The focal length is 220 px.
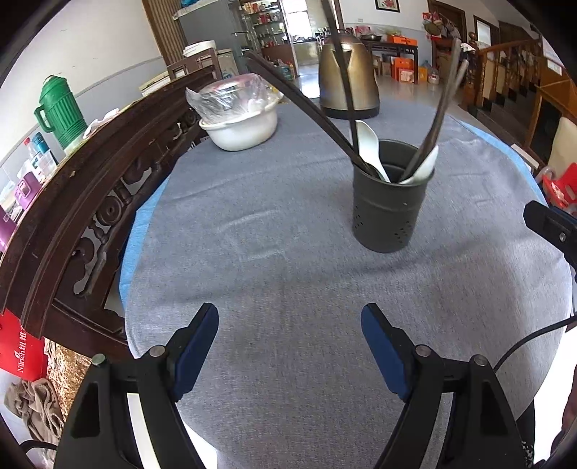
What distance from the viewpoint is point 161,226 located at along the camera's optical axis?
1.100 feet

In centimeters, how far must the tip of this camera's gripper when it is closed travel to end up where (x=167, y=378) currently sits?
8.3

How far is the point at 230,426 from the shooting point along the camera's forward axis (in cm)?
15.2

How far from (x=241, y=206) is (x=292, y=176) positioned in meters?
0.10

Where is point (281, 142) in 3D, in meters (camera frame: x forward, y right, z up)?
(0.428, -0.014, 0.219)

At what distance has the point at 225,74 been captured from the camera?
62.51 inches

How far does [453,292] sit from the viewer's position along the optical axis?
0.608 feet

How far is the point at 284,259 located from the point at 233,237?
8.1 cm

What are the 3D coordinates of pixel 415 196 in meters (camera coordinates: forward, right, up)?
(0.163, 0.109, 0.043)

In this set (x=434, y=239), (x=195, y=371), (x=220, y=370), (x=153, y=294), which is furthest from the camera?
(x=153, y=294)

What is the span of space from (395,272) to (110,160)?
50.9 centimetres

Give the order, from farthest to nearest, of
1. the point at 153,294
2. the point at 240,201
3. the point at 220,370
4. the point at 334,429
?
the point at 240,201 → the point at 153,294 → the point at 220,370 → the point at 334,429

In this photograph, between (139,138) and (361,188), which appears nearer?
(361,188)

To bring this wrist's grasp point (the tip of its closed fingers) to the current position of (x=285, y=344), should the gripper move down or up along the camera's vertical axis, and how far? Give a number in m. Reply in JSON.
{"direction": "down", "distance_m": 0.057}

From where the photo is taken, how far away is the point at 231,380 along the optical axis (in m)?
0.18

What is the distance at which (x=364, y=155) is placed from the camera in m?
0.19

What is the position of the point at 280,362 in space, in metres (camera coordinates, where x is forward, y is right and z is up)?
(0.186, -0.007, -0.106)

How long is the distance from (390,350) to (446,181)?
0.33 m

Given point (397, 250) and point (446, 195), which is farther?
point (446, 195)

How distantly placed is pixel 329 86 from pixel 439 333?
1.680 feet

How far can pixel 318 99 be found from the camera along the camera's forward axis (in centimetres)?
58.0

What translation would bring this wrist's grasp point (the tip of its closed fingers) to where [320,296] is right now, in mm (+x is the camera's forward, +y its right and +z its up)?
(87, 32, -14)

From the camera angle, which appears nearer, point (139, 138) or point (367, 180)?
point (367, 180)

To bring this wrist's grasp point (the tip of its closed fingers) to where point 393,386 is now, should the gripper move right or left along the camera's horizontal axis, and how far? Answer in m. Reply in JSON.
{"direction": "right", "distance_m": 0.041}

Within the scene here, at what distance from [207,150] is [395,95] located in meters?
2.87

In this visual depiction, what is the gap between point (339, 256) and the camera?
0.794 feet

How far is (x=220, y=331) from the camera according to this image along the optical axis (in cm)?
21.3
